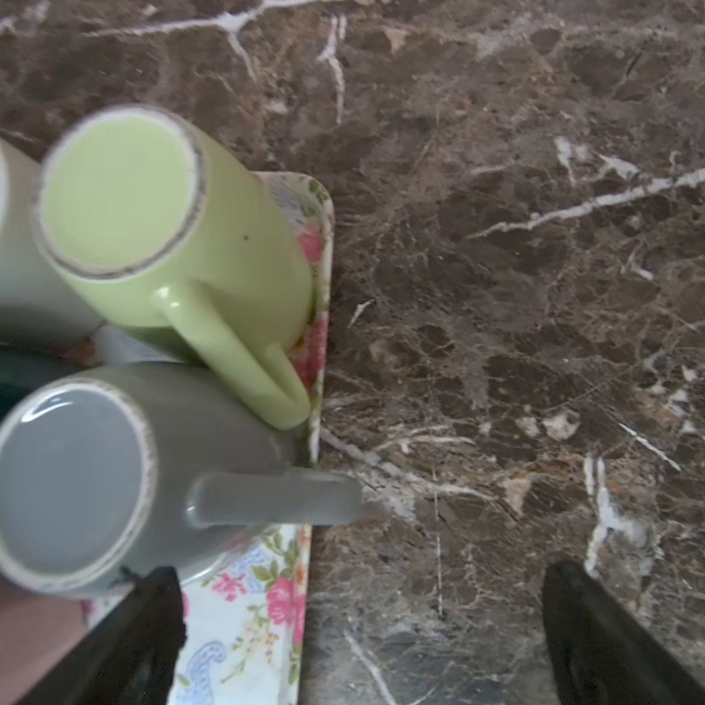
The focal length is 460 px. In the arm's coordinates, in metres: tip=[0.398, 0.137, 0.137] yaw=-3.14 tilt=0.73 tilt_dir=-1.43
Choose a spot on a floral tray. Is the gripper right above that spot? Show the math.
Floral tray: at (233, 695)
Where the gripper would land: (393, 515)
Offset right in the image ≈ -0.072 m
Offset up in the image ≈ -0.071 m
Image right, in the arm's axes = (cos(yaw), sin(yaw)) = (cos(-3.14), sin(-3.14)) = (-1.000, -0.002)
Image up, in the arm's axes = (-sin(yaw), cos(yaw)) = (0.002, -1.000)
Move = offset right × image right + offset up × image up = -0.072 × (-1.000, -0.002) + (-0.071) × (0.002, -1.000) = (0.072, 0.071) m
New position = tip + move = (0.398, 0.137) + (0.072, 0.071) = (0.470, 0.208) m
Distance to move = √(0.072² + 0.071²) = 0.101 m
Lined up (within 0.02 m)? 0.101 ≥ 0.02, so no
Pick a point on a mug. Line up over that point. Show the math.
Mug: at (160, 226)
Where the gripper would land: (393, 515)
Offset right in the image ≈ -0.063 m
Offset up in the image ≈ 0.087 m
Image right, in the arm's axes = (cos(yaw), sin(yaw)) = (cos(-3.14), sin(-3.14)) = (-1.000, -0.002)
Image up, in the arm's axes = (-sin(yaw), cos(yaw)) = (0.002, -1.000)
Move = offset right × image right + offset up × image up = -0.063 × (-1.000, -0.002) + 0.087 × (0.002, -1.000) = (0.063, -0.087) m
New position = tip + move = (0.398, 0.137) + (0.063, -0.087) = (0.461, 0.050) m
Distance to move = √(0.063² + (-0.087)²) = 0.107 m
Lined up before moving (within 0.02 m)? 0.107 ≥ 0.02, so no
